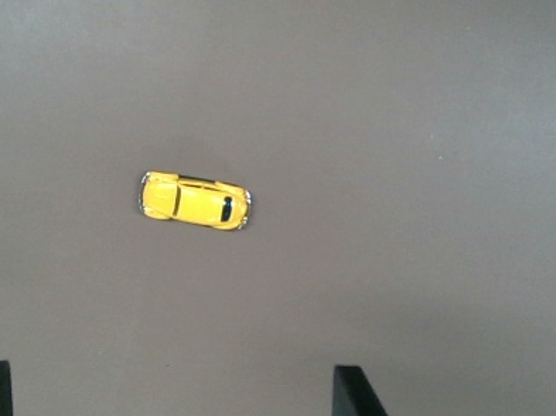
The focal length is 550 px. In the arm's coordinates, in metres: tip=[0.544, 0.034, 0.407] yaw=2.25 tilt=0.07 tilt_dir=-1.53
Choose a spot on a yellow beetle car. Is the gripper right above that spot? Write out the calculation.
Yellow beetle car: pixel (217, 204)
Where the gripper would land: (220, 210)
Gap right in the image ≈ -0.004 m
Gap up in the image ≈ 0.007 m
Image right, in the arm's axes = (cos(yaw), sin(yaw)) = (cos(2.25), sin(2.25)) = (-0.628, 0.778)
Image up, in the arm's axes = (-sin(yaw), cos(yaw)) = (-0.778, -0.628)
Move = gap right × image right + gap up × image up = -0.004 × (-0.628, 0.778) + 0.007 × (-0.778, -0.628) = (-0.003, -0.008) m
Target = tip + move = (0.544, 0.034) + (-0.003, -0.008) = (0.541, 0.026) m
Length of the move = √((-0.003)² + (-0.008)²) = 0.009 m
Lined up (within 0.02 m)? 0.009 < 0.02, so yes
